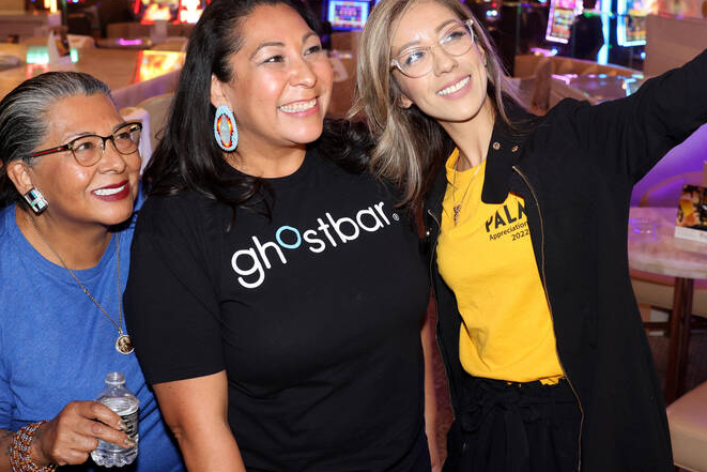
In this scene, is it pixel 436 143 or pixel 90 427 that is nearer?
pixel 90 427

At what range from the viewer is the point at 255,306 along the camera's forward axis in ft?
4.84

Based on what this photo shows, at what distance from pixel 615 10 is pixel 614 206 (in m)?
9.08

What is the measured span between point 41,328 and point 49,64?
14.1ft

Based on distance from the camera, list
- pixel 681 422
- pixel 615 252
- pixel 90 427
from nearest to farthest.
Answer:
pixel 90 427 → pixel 615 252 → pixel 681 422

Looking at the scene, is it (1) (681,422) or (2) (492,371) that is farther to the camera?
(1) (681,422)

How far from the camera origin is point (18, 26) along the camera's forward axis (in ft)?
36.6

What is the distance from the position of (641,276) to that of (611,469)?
2457 millimetres

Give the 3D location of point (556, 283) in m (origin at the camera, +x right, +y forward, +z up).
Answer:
(0.34, 1.64, -0.08)

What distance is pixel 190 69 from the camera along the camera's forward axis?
1624mm

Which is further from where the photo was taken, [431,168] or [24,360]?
[431,168]

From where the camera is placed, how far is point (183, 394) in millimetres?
1433

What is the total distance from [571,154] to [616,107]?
4.3 inches

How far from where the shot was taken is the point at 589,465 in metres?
1.68

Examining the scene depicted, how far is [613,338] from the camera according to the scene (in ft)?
5.42

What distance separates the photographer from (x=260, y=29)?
5.19ft

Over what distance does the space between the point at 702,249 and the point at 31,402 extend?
2.58m

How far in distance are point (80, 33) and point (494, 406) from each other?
11.9 meters

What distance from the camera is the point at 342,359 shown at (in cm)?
154

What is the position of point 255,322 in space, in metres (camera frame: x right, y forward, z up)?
(-0.15, 1.47, -0.13)

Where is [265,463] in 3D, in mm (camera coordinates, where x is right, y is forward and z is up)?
(-137, 1555, -356)

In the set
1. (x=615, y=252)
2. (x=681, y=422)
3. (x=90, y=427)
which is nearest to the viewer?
(x=90, y=427)

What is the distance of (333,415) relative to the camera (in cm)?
154
